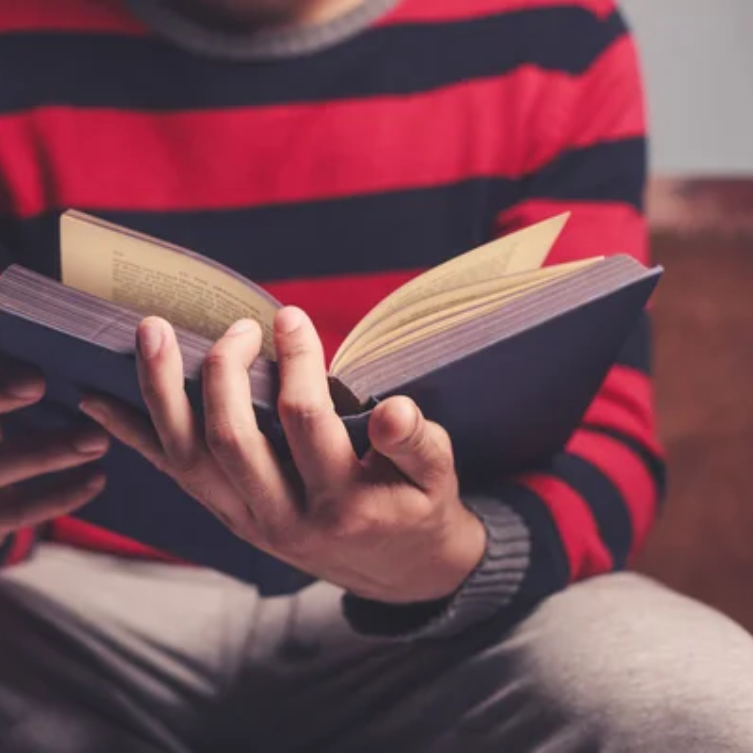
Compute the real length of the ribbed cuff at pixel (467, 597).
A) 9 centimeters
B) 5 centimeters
A)
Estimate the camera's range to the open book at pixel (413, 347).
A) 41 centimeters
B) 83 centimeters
B)
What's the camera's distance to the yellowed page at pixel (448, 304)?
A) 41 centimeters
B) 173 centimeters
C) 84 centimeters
C)
